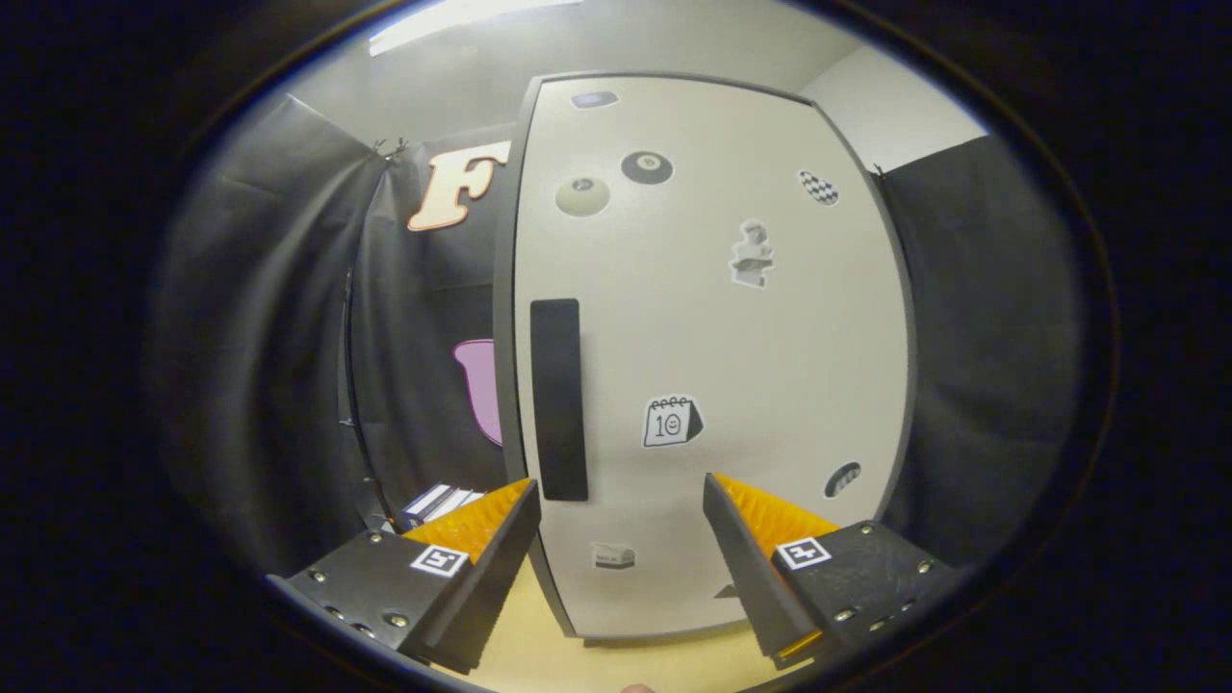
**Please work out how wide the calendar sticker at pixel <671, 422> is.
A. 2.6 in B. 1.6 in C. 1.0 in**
B. 1.6 in

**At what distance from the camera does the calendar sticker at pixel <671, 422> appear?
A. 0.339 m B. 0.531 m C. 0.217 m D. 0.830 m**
C. 0.217 m

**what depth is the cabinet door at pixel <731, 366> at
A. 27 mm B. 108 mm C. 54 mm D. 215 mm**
D. 215 mm

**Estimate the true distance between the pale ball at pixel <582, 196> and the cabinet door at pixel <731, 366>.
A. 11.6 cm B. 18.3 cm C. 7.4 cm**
B. 18.3 cm

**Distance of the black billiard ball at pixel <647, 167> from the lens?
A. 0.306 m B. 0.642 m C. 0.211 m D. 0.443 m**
C. 0.211 m

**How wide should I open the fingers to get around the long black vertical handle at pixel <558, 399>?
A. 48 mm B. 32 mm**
B. 32 mm

